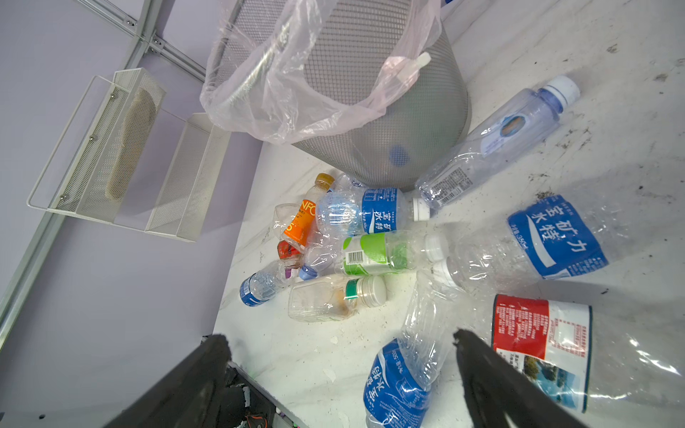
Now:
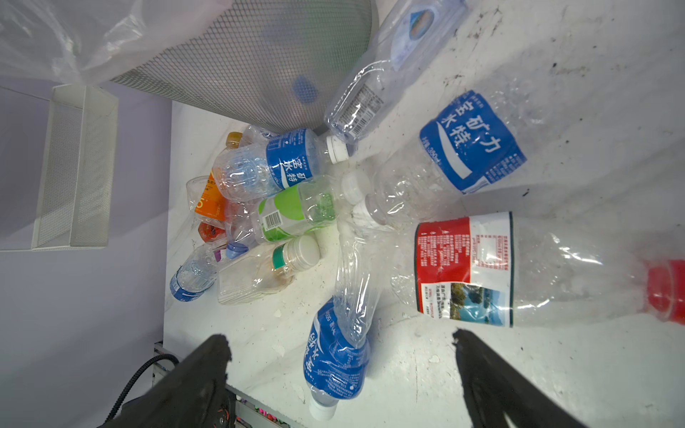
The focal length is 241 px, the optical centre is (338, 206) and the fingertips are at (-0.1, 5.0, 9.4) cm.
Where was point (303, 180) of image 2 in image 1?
[388, 230]
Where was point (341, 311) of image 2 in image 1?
[409, 354]
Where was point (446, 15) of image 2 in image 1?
[537, 124]
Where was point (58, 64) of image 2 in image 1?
[274, 135]
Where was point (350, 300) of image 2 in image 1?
[419, 346]
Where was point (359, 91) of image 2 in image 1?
[453, 172]
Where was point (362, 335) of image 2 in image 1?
[431, 380]
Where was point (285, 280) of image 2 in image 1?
[349, 312]
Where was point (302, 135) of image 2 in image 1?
[394, 194]
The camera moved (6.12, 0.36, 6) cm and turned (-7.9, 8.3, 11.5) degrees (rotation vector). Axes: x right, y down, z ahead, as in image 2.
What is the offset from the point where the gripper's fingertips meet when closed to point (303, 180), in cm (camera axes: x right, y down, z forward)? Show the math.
In image 1: (388, 230)
Lens distortion: small
Without the rotation = (388, 230) rotated by (7.9, -8.3, -11.5) degrees = (353, 190)
Disparity in x = 353 - 303 = 50 px
Pixels from centre = 353 - 338 = 15 px
Depth = (focal length × move right - pixels from centre × move ahead) / disparity = (241 × 6.12 - 15 × 6) / 50 = (1474.92 - 90) / 50 = 1384.92 / 50 = 27.7 cm
Right of the camera = (x - centre x) × depth / focal length = (303 - 338) × 27.7 / 241 = -4.0 cm
Down from the camera = (y - centre y) × depth / focal length = (180 - 206) × 27.7 / 241 = -3.0 cm
Offset = (right, down, depth) - fingertips = (-4.0, -3.0, 27.7) - (-0.1, 5.0, 9.4) = (-3.9, -8.0, 18.3) cm
Is that point where the fingertips would close? no
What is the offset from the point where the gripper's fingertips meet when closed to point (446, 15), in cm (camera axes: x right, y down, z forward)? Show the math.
In image 1: (537, 124)
Lens distortion: small, but non-square pixels can throw off triangulation
Depth ≈ 21.7 cm
Right of the camera ≈ 9.8 cm
Down from the camera ≈ -16.2 cm
Offset = (right, down, depth) - fingertips = (9.8, -16.2, 21.7) - (-0.1, 5.0, 9.4) = (9.9, -21.2, 12.3) cm
Is that point where the fingertips would close? no
